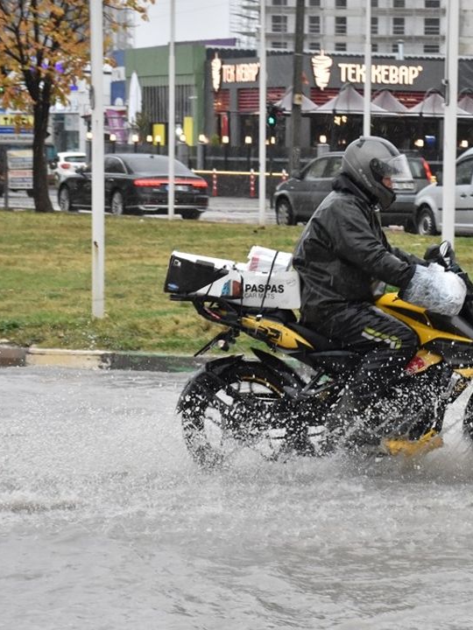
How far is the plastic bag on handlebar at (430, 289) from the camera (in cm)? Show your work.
Endpoints: (410, 278), (464, 302)
Real size ≈ 29.3 cm
Size in the image = √((464 - 410)² + (302 - 278)²) = 59 px
Focal length ≈ 1550 px
Depth = focal length · real size / size in the image = 1550 · 29.3 / 59 = 769.7 cm
